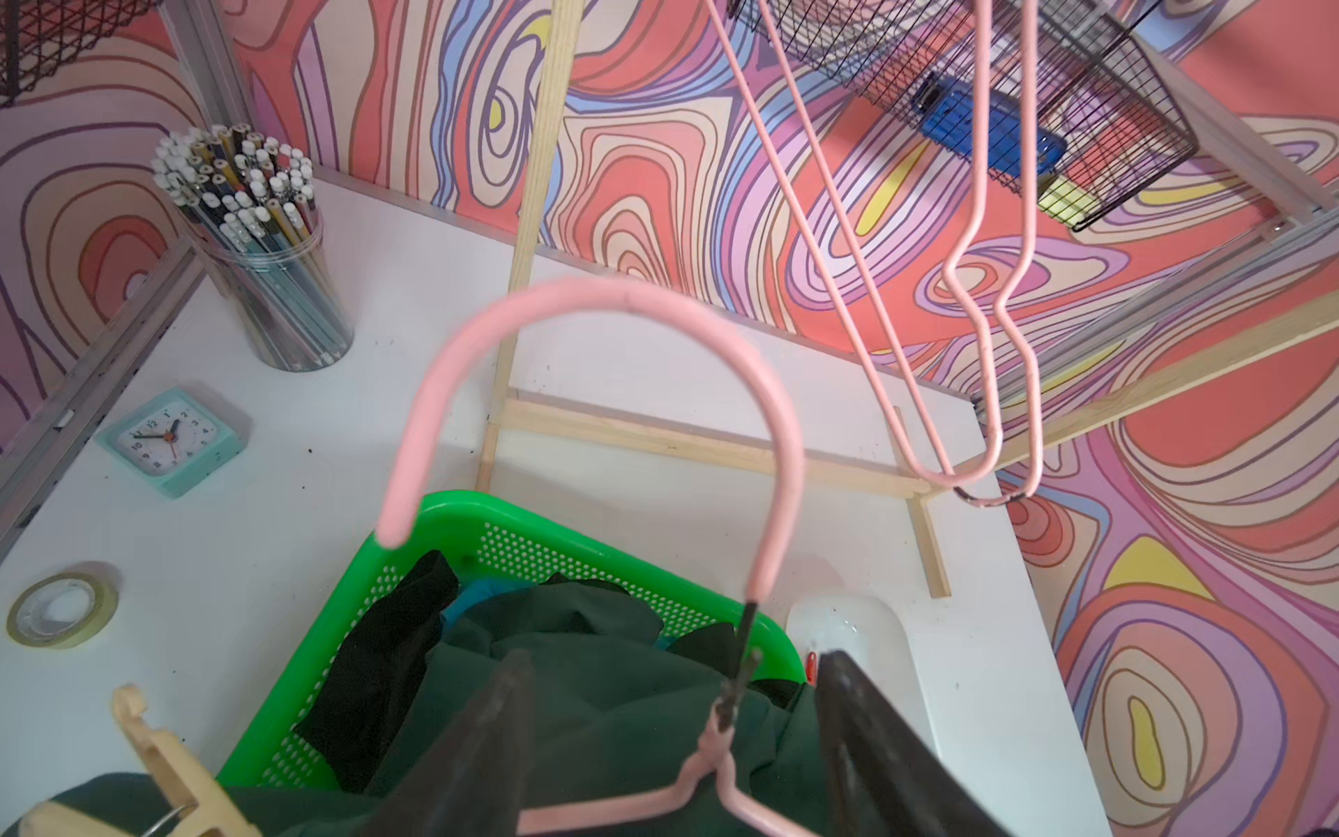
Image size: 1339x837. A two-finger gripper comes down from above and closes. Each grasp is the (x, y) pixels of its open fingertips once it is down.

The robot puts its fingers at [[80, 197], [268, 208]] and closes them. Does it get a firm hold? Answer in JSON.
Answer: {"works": false, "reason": "finger_hits_object"}

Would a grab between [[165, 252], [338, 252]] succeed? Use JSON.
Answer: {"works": false, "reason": "slips"}

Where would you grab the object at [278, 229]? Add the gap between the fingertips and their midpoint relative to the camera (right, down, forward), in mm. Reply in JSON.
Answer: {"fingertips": [[158, 193], [325, 197]], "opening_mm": 90, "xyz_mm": [-300, -143, 329]}

